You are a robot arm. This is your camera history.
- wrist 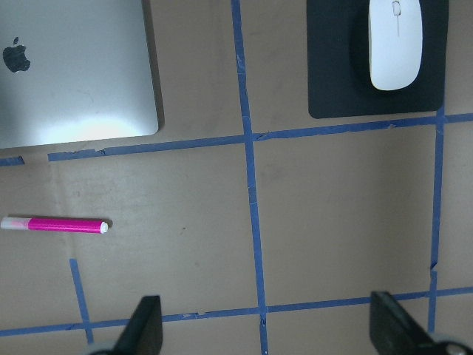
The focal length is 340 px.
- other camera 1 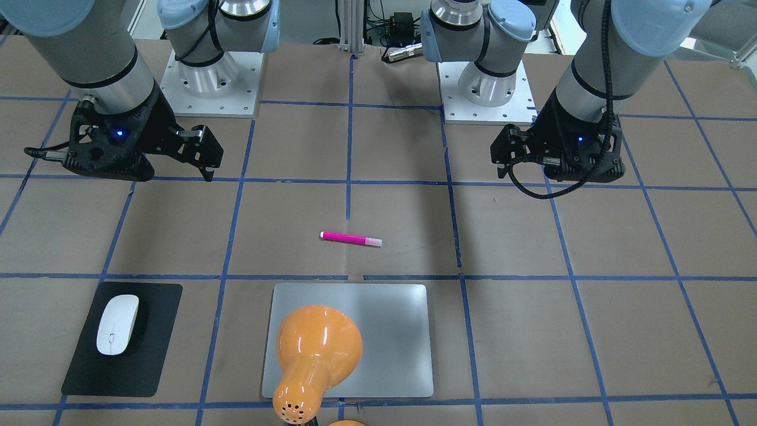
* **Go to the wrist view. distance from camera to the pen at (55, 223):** 43.6 cm
